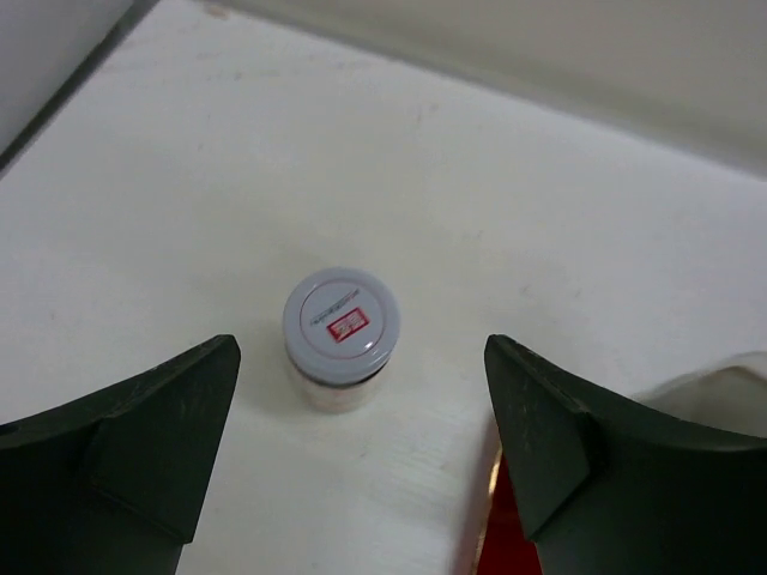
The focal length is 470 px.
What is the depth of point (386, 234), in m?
0.382
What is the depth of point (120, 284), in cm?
33.9
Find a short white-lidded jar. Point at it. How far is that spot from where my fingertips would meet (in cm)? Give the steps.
Where the fingertips would meet: at (359, 346), depth ≈ 14.9 cm
Short white-lidded jar: at (342, 312), depth ≈ 24.6 cm
Forward = object depth - fingertip depth = 24.6 - 14.9 = 9.7 cm
Right of the fingertips ≈ -1.2 cm
Down from the fingertips ≈ -0.7 cm
Straight-line distance = √(forward² + right² + down²) = √(9.7² + (-1.2)² + (-0.7)²) = 9.8 cm
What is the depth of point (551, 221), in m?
0.406
